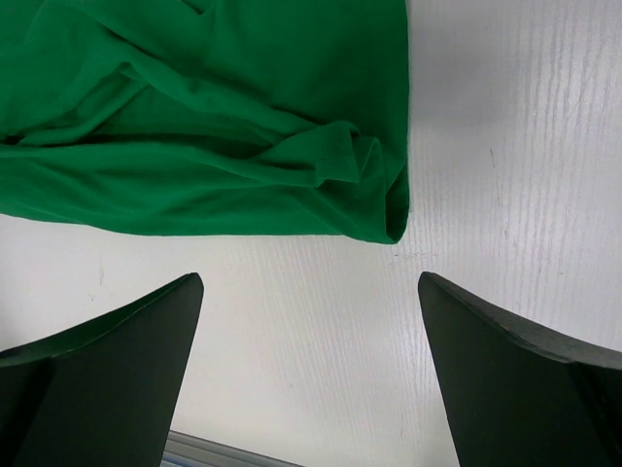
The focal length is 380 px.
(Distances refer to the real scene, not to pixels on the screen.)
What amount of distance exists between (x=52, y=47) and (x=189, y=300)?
256mm

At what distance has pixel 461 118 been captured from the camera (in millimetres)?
209

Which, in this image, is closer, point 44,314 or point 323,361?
point 323,361

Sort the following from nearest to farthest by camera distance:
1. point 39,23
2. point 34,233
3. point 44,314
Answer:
1. point 39,23
2. point 34,233
3. point 44,314

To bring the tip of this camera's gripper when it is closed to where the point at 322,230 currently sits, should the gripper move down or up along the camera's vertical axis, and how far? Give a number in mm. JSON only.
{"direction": "up", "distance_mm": 23}

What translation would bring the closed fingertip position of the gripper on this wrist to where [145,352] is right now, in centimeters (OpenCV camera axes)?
(-4.4, 1.3, -4.8)

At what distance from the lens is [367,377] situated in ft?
1.05

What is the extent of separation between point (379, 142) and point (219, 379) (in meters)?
0.31

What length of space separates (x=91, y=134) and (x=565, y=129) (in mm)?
325

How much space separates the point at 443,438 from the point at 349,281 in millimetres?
165

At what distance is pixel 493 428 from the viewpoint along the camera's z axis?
9.0 centimetres

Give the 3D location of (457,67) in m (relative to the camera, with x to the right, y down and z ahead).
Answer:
(0.077, -0.091, 0.200)

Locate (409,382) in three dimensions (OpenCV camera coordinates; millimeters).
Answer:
(79, 117, 306)

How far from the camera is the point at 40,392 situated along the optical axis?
2.50 inches

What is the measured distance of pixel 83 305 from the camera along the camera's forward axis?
42.9 cm

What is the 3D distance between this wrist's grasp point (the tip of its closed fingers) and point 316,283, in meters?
0.15

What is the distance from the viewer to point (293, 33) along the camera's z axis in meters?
0.21

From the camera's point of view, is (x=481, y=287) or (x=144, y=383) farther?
(x=481, y=287)

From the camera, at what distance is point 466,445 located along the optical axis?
0.11m

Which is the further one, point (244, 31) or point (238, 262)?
point (238, 262)

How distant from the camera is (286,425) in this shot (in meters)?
0.39

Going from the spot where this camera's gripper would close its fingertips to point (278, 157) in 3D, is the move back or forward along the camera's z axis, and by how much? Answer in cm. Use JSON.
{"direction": "forward", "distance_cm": 7.3}

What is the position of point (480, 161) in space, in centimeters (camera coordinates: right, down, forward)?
(9.6, -4.4, 21.5)

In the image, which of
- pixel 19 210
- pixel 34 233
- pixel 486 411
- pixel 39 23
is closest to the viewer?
pixel 486 411

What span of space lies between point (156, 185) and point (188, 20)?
11.4 centimetres

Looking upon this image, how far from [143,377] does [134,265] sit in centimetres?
29.2

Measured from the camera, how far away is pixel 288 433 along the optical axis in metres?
0.39
